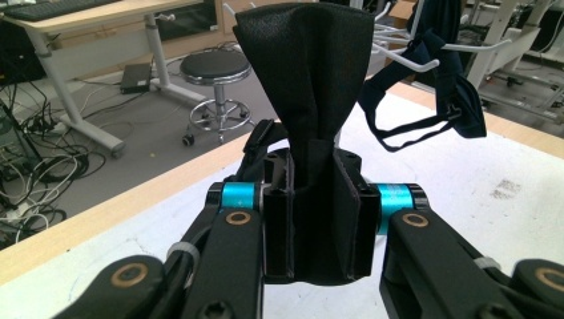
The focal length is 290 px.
Measured from the camera, the closer of the point at (x=462, y=184) and the white hook near (x=459, y=47) is the white hook near (x=459, y=47).
Measured from the camera, the closer of the point at (x=487, y=250) and the point at (x=11, y=113) is the point at (x=487, y=250).
Measured from the camera, the closer of the point at (x=81, y=72) and the point at (x=116, y=245) is the point at (x=116, y=245).
Measured from the camera, the closer of the point at (x=150, y=64) and the point at (x=438, y=198) is the point at (x=438, y=198).
The vector from the white hook near (x=459, y=47) to the point at (x=116, y=245) has a length of 368 millimeters.
The distance separating the point at (x=462, y=184) and the point at (x=438, y=198) is roughly 54 millimeters.
The actual distance between the point at (x=81, y=72) and the point at (x=487, y=250) is close to 1827 millimeters.
